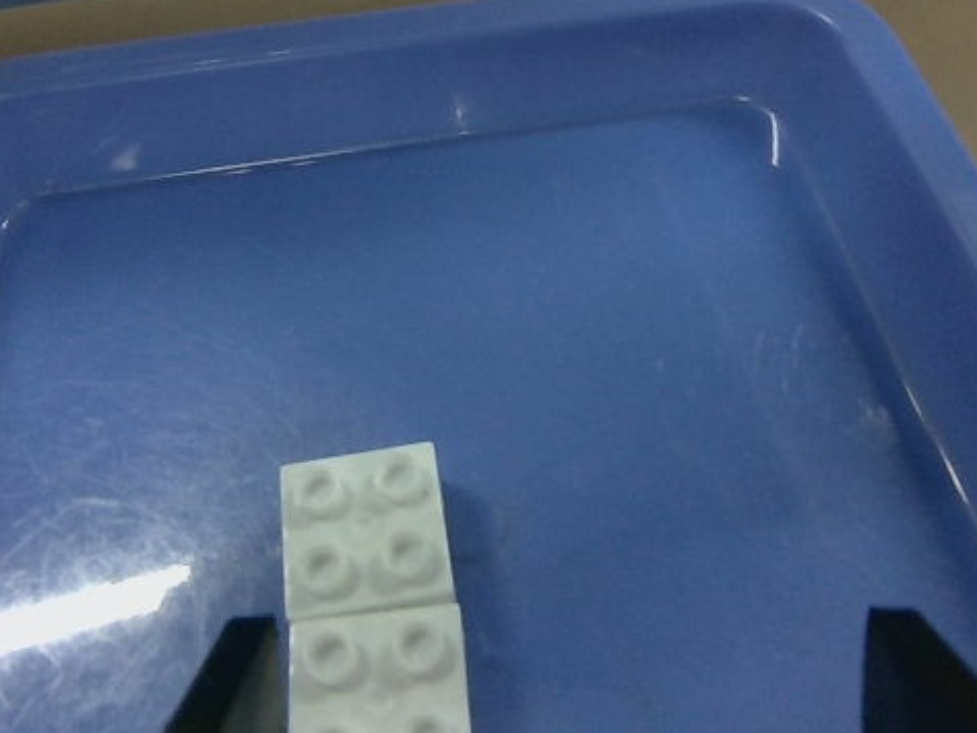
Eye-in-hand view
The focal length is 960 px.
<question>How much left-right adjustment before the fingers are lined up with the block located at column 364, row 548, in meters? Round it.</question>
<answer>Roughly 0.04 meters to the left.</answer>
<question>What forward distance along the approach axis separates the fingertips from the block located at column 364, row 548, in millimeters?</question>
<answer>Around 29 millimeters to go.</answer>
